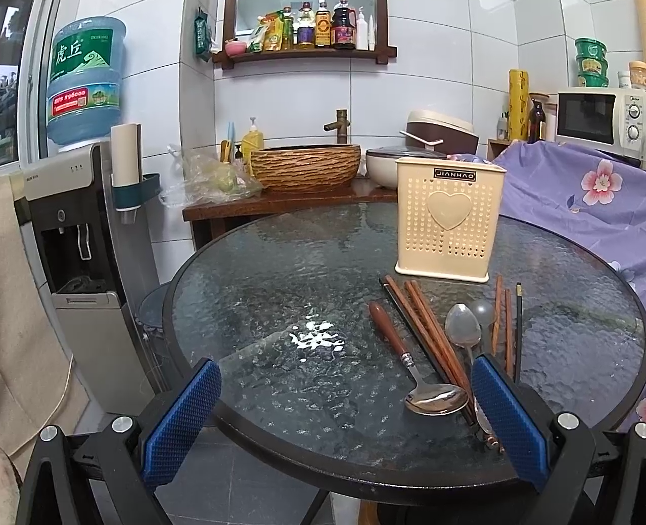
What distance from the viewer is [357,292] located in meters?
0.385

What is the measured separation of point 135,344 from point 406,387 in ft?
2.905

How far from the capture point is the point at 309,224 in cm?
67.1

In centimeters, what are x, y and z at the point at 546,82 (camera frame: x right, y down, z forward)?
(100.8, -85.0, 96.9)

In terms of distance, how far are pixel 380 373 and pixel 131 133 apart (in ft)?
2.679

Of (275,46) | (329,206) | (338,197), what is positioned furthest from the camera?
(275,46)

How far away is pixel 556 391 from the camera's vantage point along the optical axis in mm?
194

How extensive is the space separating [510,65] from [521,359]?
5.309 feet

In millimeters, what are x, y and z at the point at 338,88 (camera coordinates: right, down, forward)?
(56, -750, 1191)

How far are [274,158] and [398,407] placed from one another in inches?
33.14

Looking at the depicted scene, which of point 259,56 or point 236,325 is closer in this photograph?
point 236,325

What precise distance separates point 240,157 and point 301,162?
0.395 m

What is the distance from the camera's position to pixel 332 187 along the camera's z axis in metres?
0.988

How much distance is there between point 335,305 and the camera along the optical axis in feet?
1.180

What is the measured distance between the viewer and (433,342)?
0.277 m

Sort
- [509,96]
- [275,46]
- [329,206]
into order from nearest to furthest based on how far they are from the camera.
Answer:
1. [329,206]
2. [275,46]
3. [509,96]

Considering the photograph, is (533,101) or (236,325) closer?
(236,325)

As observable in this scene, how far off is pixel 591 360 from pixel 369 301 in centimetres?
26.9

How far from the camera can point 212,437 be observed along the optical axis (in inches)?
35.91

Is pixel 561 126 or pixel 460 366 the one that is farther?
pixel 561 126

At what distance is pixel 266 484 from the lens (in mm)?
750

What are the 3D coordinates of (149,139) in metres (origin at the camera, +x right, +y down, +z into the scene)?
(-0.574, -0.401, 0.846)

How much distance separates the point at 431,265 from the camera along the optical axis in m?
0.406
